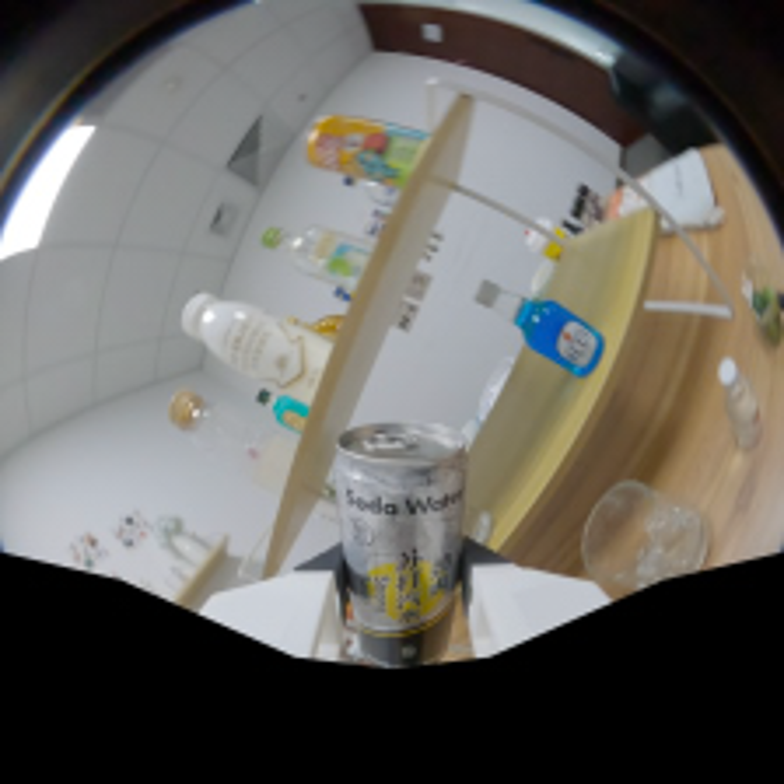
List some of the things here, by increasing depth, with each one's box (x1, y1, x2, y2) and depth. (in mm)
- wooden shelf: [262, 94, 472, 578]; 179 mm
- blue drink bottle: [476, 280, 606, 378]; 181 mm
- white plastic bottle: [262, 228, 371, 294]; 188 mm
- clear bottle green cap: [262, 228, 284, 248]; 198 mm
- white plastic bottle: [182, 294, 332, 406]; 203 mm
- wooden shelf: [469, 210, 658, 550]; 237 mm
- clear bottle brown cap: [168, 388, 206, 430]; 237 mm
- wooden shelf: [172, 536, 228, 609]; 839 mm

